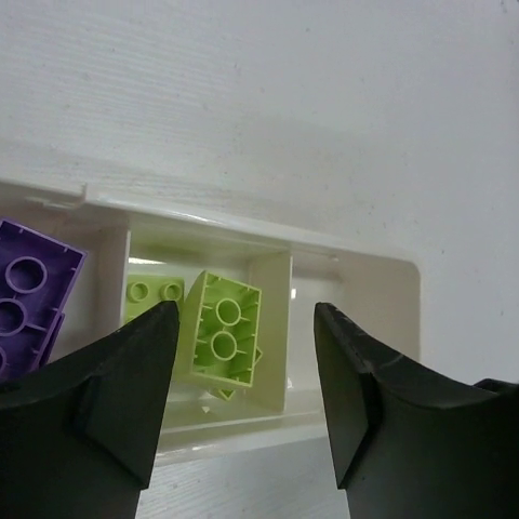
Ignoring sideways offset, the white tray at [354, 263] is ahead of the fingertips along the gripper's axis by 0.080 m.
Measured sideways from the fingers, the position of the purple brick at [9, 305] is 0.084 m to the left.
